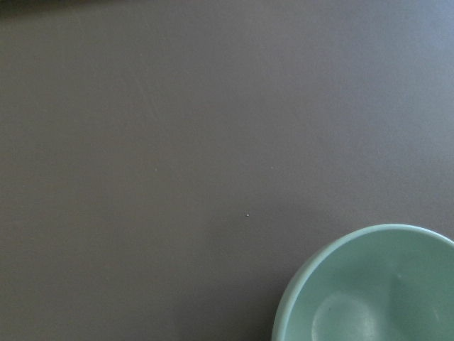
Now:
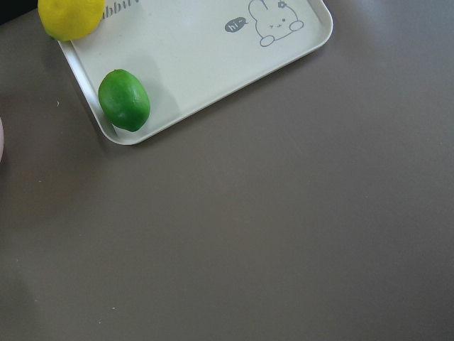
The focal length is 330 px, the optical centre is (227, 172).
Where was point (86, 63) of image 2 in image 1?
out of view
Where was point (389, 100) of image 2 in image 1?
[312, 72]
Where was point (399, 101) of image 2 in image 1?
[327, 78]
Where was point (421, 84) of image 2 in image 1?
[363, 62]
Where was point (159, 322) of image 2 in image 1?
out of view
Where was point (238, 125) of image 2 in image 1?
[53, 50]
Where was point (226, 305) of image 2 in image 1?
out of view
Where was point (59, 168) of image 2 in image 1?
out of view
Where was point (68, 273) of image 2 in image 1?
out of view
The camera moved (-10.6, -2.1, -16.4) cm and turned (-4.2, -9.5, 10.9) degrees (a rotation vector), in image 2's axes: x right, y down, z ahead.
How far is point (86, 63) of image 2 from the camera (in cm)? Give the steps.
In image 1: out of view, so can't triangulate
Estimated depth ≈ 40.7 cm
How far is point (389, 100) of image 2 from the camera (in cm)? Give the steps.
In image 1: (312, 72)
Lens distortion: small
With the camera's turn undone = (312, 72) rotated by (4.2, 9.5, -10.9) degrees = (351, 18)
Shift in y = 18 - 100 = -82 px
Pixels from centre = 18 - 172 = -154 px
Depth = (focal length × move down - pixels from centre × move ahead) / shift = (330 × (-2.1) - (-154) × (-16.4)) / (-82) = (-693 - 2525.6) / (-82) = -3218.6 / (-82) = 39.3 cm
